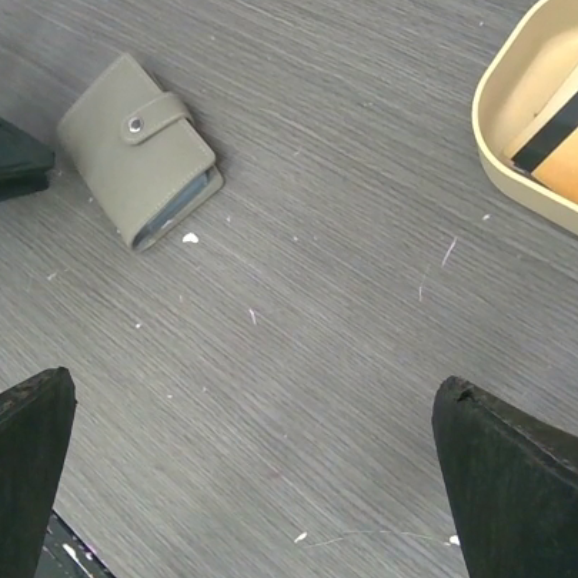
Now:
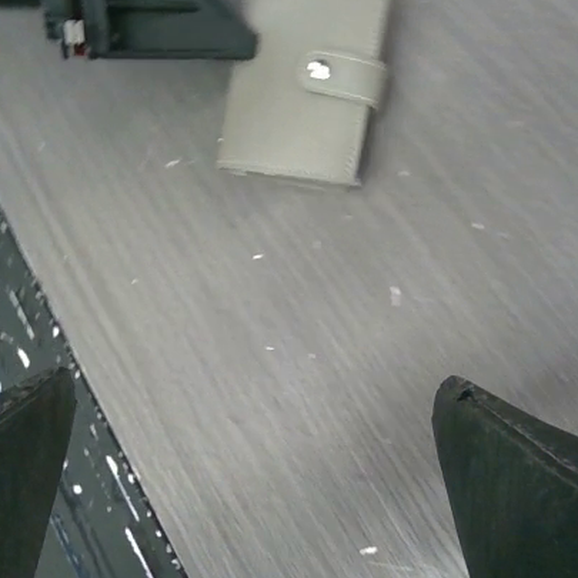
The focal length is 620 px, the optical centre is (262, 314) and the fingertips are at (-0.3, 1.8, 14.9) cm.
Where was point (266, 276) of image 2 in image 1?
[149, 339]
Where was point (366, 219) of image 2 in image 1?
[211, 264]
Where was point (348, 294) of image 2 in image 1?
[217, 328]
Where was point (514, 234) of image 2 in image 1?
[323, 235]
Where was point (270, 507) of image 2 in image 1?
[210, 533]
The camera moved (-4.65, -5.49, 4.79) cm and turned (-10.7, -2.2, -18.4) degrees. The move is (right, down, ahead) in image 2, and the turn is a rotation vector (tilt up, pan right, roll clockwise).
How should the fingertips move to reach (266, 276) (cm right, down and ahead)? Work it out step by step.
In image 1: (149, 339)
Lens distortion: small
Corrected for the turn = (149, 339) rotated by (10.7, 2.2, 18.4) degrees = (188, 191)
Disparity in y = 191 - 276 = -85 px
Pixels from centre = 191 - 314 = -123 px
Depth = (focal length * move down - pixels from centre * move ahead) / disparity = (620 * (-5.49) - (-123) * 4.79) / (-85) = (-3403.8 - (-589.17)) / (-85) = -2814.63 / (-85) = 33.1 cm
Right of the camera = (x - centre x) * depth / focal length = (266 - 262) * 33.1 / 620 = 0.2 cm
Down from the camera = (y - centre y) * depth / focal length = (276 - 314) * 33.1 / 620 = -2.0 cm
From the fingertips = (right, down, depth) - fingertips = (0.2, -2.0, 33.1) - (-0.3, 1.8, 14.9) = (0.5, -3.8, 18.2) cm
Between the fingers? no
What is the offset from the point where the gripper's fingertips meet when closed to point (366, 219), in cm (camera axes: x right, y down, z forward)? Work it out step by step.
In image 1: (211, 264)
Lens distortion: small
Corrected for the turn = (211, 264) rotated by (10.7, 2.2, 18.4) degrees = (271, 136)
Disparity in x = 271 - 366 = -95 px
Pixels from centre = 271 - 262 = 9 px
Depth = (focal length * move right - pixels from centre * move ahead) / disparity = (620 * (-4.65) - 9 * 4.79) / (-95) = (-2883 - 43.11) / (-95) = -2926.11 / (-95) = 30.8 cm
Right of the camera = (x - centre x) * depth / focal length = (366 - 262) * 30.8 / 620 = 5.2 cm
Down from the camera = (y - centre y) * depth / focal length = (219 - 314) * 30.8 / 620 = -4.7 cm
From the fingertips = (right, down, depth) - fingertips = (5.2, -4.7, 30.8) - (-0.3, 1.8, 14.9) = (5.5, -6.5, 15.9) cm
Between the fingers? no
